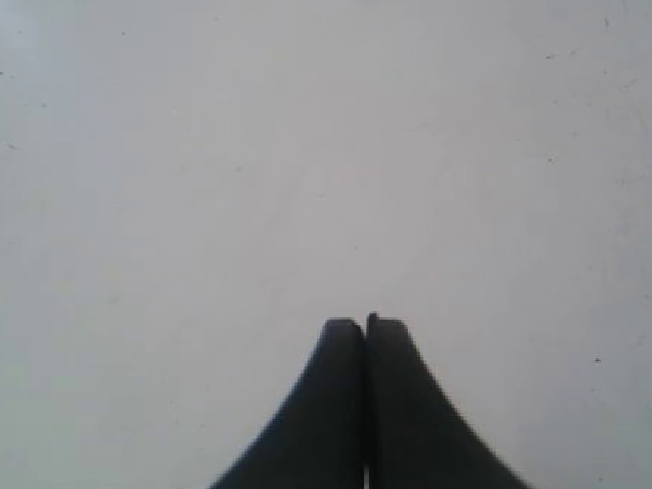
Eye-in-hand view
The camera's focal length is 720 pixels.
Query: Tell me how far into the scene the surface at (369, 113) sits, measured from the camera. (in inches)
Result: 13.5 in
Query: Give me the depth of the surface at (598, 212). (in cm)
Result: 28.3 cm
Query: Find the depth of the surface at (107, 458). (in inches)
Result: 9.9 in
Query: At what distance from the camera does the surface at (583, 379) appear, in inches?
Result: 9.5 in
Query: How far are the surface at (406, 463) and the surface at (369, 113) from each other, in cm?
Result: 27.8 cm
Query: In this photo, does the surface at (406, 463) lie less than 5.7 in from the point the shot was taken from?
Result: Yes
